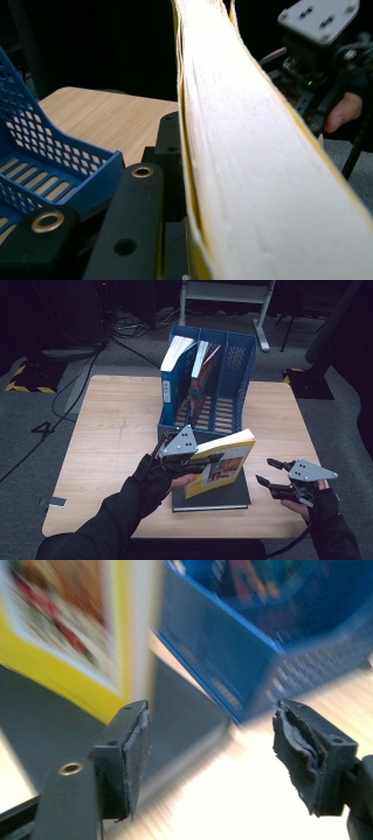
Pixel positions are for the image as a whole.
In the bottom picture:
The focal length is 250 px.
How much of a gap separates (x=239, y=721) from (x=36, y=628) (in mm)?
191

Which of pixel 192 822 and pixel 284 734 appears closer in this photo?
pixel 284 734

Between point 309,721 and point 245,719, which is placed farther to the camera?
point 245,719

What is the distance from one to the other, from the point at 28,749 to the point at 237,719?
18.2 centimetres

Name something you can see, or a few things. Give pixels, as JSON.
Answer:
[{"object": "yellow cover", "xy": [61, 630]}]

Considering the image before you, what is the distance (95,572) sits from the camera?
0.435 ft

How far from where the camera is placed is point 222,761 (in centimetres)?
22.7

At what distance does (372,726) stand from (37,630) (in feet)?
1.151

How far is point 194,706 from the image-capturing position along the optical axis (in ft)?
0.727

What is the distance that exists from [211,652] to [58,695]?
0.149 m

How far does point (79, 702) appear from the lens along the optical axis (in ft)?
0.679

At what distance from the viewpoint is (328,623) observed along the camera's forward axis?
0.380 m

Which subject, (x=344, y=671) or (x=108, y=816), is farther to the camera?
(x=344, y=671)

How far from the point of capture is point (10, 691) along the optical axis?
212mm

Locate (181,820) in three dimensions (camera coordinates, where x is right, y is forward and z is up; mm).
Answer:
(-4, 186, -89)

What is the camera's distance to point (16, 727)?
19.1 cm

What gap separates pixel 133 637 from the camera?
0.467 ft

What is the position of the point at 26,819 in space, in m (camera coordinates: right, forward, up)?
(-0.039, 0.062, -0.029)
